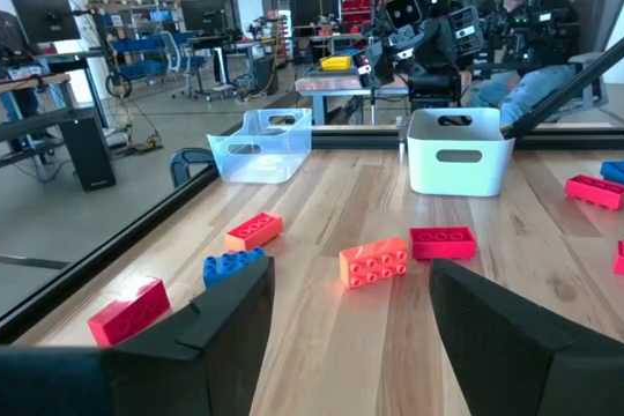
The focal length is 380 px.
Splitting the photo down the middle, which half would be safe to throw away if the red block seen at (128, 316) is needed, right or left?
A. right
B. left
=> A. right
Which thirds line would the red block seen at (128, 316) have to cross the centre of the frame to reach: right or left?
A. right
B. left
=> A. right
